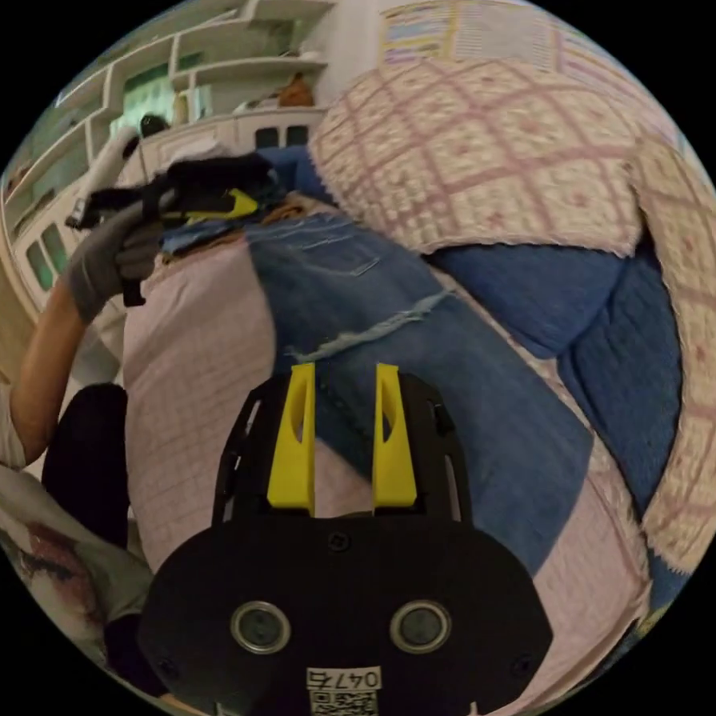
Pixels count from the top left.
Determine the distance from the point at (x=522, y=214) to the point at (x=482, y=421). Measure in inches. Estimated: 12.7 in.
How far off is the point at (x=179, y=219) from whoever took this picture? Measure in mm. Somewhere near 417 mm.
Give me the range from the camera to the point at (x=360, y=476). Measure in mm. Roughly 209 mm from the viewpoint.
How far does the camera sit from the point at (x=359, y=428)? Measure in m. 0.236 m or so.
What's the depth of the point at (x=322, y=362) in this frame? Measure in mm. Roughly 277 mm from the viewpoint.
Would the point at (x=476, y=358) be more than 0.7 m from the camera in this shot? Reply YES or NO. NO
